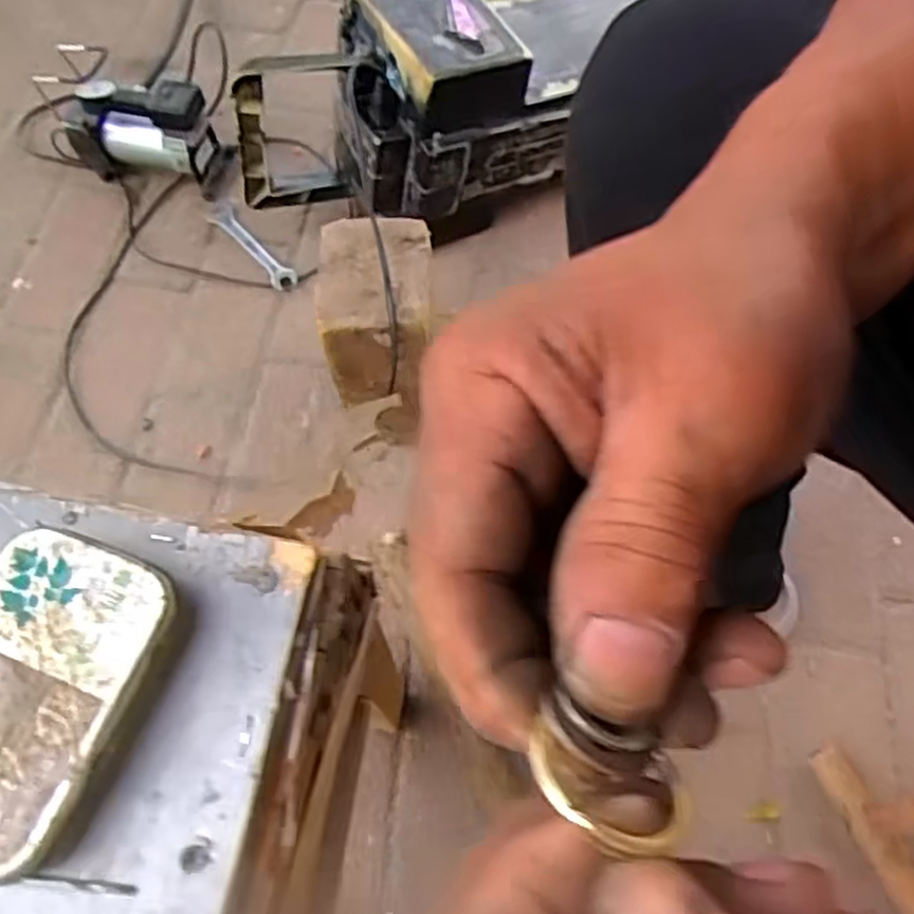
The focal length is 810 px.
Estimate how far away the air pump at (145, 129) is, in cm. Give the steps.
Edges: (63, 132), (231, 151)
Real span parallel to the image plane ≈ 18.7 cm
Apparent span = √((231 - 63)² + (151 - 132)²) = 169 px
Distance from the camera = focal length × real span / apparent span = 810 × 18.7 / 169 = 89.6 cm
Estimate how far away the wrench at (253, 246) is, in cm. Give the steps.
Edges: (213, 205), (292, 287)
Real span parallel to the image plane ≈ 12.4 cm
Apparent span = √((292 - 213)² + (287 - 205)²) = 114 px
Distance from the camera = focal length × real span / apparent span = 810 × 12.4 / 114 = 88.1 cm
